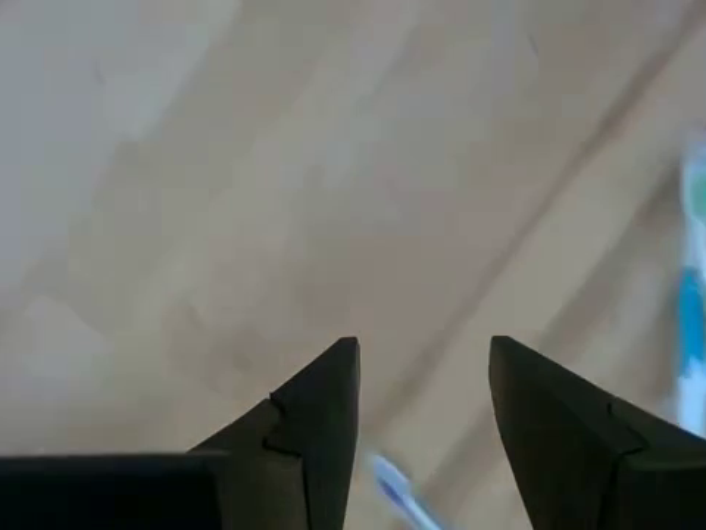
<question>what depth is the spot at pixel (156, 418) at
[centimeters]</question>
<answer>26.2 centimeters.</answer>
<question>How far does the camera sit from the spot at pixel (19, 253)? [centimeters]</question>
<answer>25.4 centimeters.</answer>
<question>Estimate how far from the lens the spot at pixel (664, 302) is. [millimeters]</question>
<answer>256 millimeters.</answer>
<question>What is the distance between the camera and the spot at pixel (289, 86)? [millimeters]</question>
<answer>247 millimeters.</answer>
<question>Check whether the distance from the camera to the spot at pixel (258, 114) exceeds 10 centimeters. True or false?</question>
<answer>True.</answer>
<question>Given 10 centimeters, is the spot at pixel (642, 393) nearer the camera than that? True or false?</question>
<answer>False.</answer>
